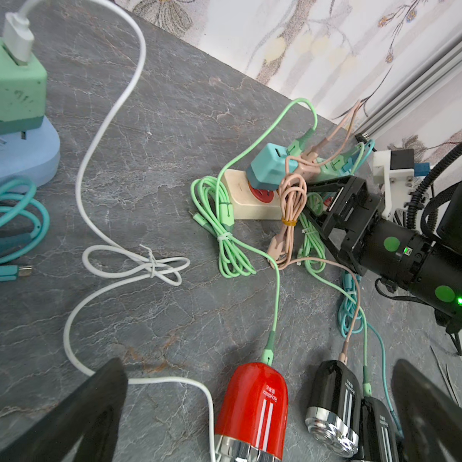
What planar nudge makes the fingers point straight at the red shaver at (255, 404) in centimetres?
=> 0.4 to the left, then 10.3 down
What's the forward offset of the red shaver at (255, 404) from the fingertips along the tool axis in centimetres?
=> 5.1
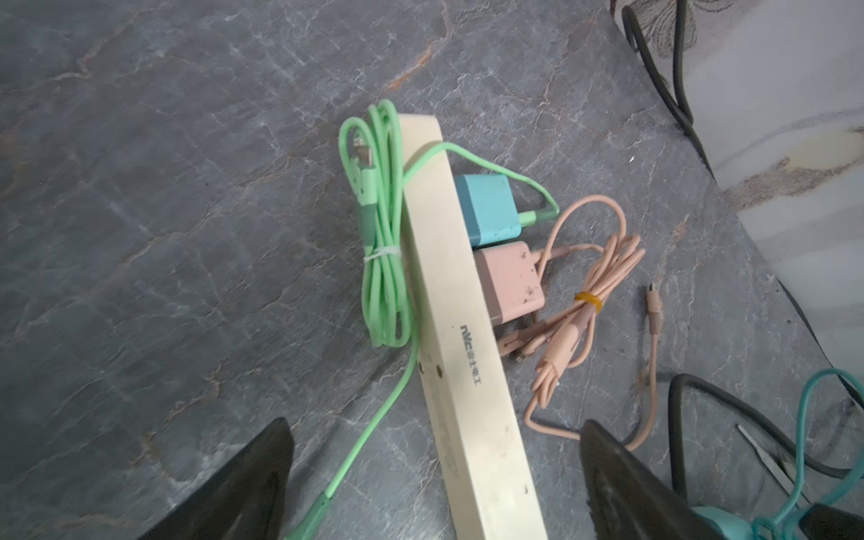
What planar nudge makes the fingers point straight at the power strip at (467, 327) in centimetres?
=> 1.2 to the right, then 0.7 up
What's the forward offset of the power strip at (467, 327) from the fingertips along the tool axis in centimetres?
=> 4.3
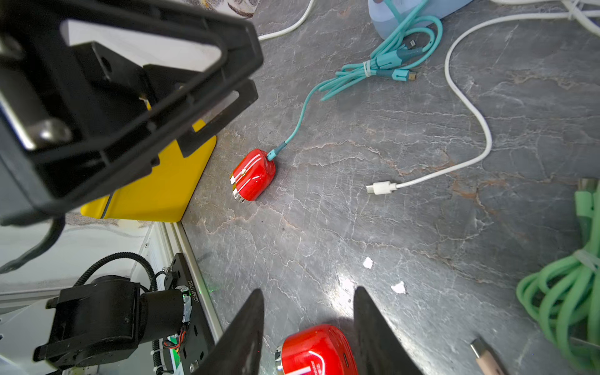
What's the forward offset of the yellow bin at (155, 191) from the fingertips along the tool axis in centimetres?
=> 28.7
